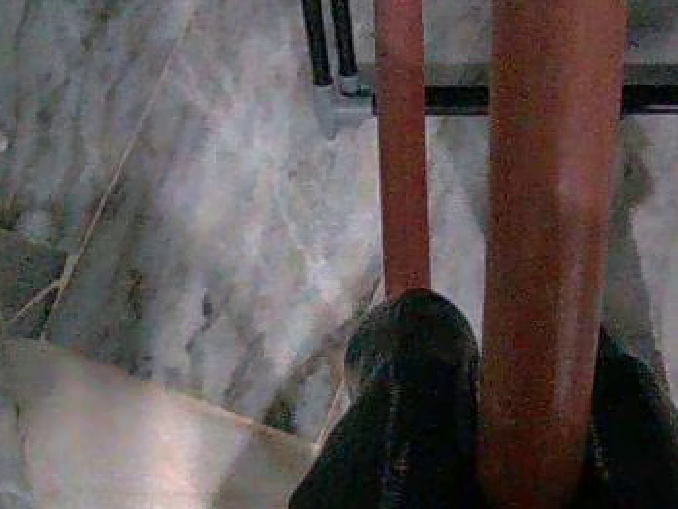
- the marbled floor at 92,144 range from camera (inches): 32.5
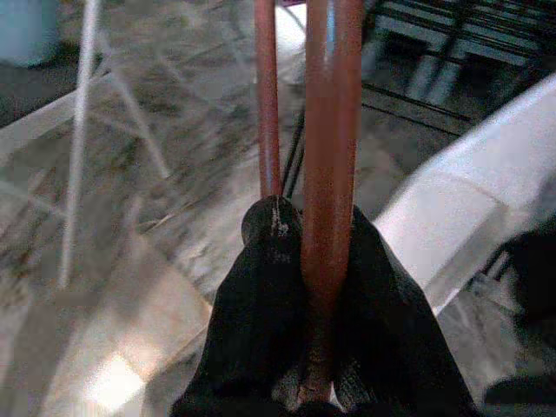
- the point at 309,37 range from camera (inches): 2.3
